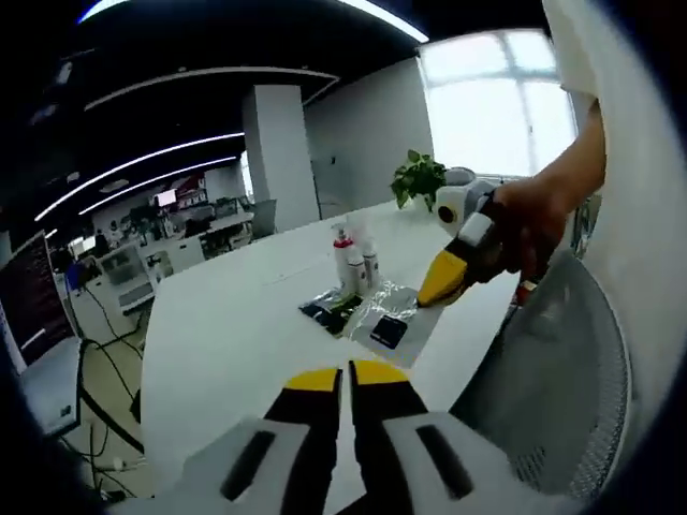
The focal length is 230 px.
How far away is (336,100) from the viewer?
3.048 metres

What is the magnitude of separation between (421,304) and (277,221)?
3007mm

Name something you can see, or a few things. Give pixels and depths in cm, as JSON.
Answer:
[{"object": "potted plant", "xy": [418, 176], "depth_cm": 103.9}, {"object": "white table", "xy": [231, 321], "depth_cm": 47.8}]

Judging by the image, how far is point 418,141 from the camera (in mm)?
2418

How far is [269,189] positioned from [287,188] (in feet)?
0.834

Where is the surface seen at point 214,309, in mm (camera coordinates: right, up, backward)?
(-371, -144, -541)

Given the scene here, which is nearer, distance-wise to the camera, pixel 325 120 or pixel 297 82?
pixel 297 82

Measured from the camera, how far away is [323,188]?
3.905 meters

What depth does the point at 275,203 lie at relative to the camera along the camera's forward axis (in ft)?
7.037

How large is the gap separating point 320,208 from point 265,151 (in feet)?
5.387

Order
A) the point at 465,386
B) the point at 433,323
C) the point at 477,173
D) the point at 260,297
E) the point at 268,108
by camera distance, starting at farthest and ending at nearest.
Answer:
the point at 268,108, the point at 477,173, the point at 260,297, the point at 465,386, the point at 433,323

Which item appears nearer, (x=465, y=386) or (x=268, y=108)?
(x=465, y=386)

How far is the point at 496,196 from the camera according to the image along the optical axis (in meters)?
0.192

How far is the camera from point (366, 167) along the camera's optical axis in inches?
122.95

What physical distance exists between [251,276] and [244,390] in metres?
0.491

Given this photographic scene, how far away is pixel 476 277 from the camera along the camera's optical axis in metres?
0.181

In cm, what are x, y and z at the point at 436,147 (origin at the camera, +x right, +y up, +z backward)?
(104.2, 129.2, -228.8)

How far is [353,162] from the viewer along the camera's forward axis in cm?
324.9
